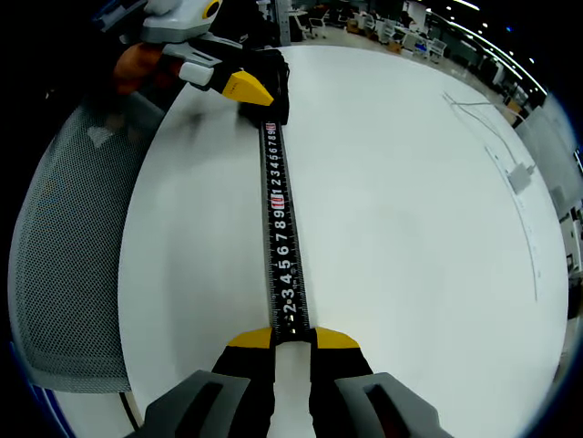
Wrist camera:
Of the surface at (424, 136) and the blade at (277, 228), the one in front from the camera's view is the blade at (277, 228).
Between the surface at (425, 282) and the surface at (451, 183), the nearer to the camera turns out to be the surface at (425, 282).
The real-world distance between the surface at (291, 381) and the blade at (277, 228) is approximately 114mm.
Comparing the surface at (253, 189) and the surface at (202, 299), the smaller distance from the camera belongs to the surface at (202, 299).
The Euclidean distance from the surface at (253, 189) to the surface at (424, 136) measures 217mm.
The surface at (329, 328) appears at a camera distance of 123mm.
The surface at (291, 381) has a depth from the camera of 110mm.
